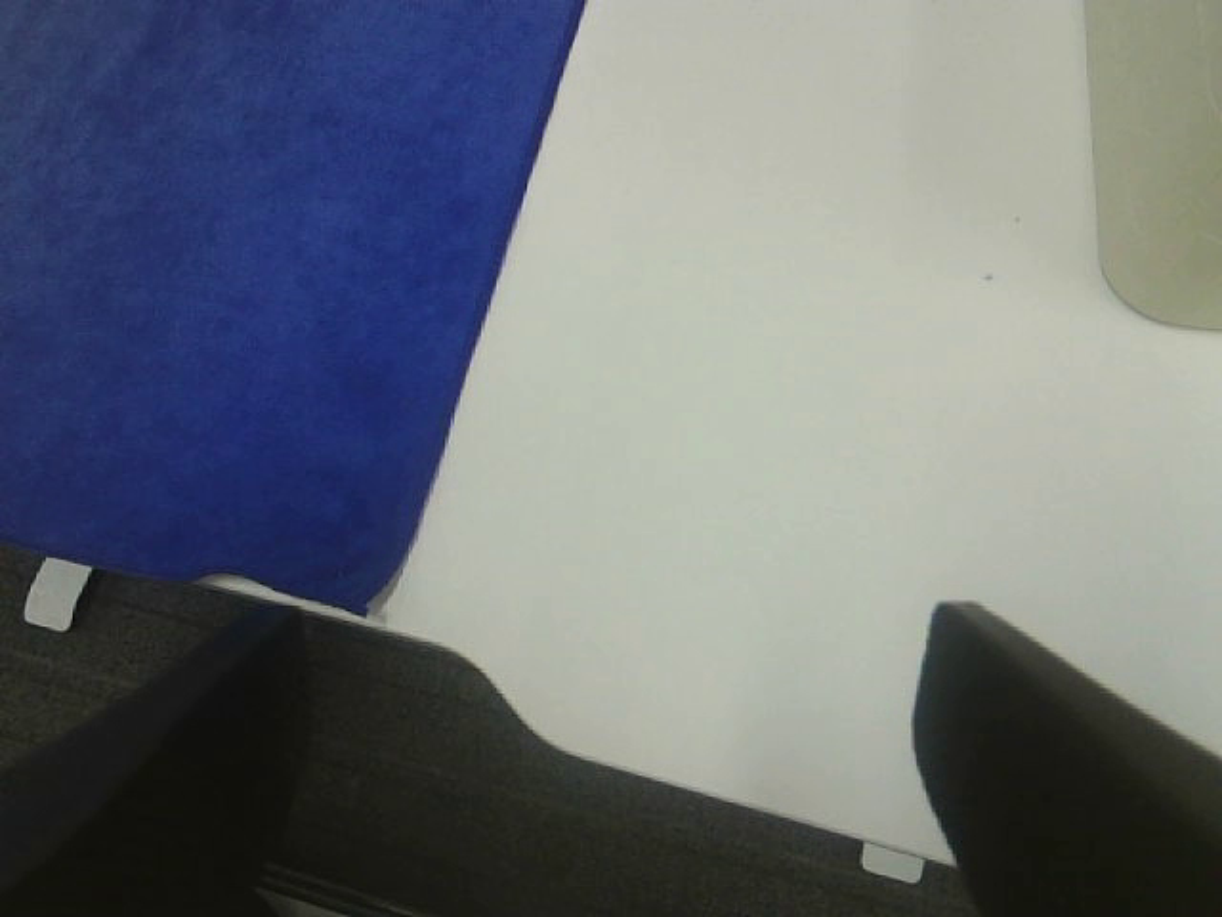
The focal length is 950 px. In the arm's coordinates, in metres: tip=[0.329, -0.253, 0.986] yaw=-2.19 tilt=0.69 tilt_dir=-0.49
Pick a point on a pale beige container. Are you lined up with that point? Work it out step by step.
Pale beige container: at (1161, 163)
Where the gripper would land if it went straight down: (664, 721)
Error right in the picture ~ 0.191 m
Error up in the picture ~ 0.199 m
Picture right, in the arm's axes = (cos(yaw), sin(yaw)) = (cos(-2.19), sin(-2.19)) = (-0.580, -0.814)
Picture up, in the arm's axes = (-sin(yaw), cos(yaw)) = (0.814, -0.580)
Move = error right * picture right + error up * picture up = 0.191 * (-0.580, -0.814) + 0.199 * (0.814, -0.580) = (0.051, -0.271) m
Target = tip + move = (0.329, -0.253) + (0.051, -0.271) = (0.380, -0.524) m
Distance to move = sqrt(0.051**2 + (-0.271)**2) = 0.276 m
Lined up (within 0.02 m)? 0.276 >= 0.02, so no
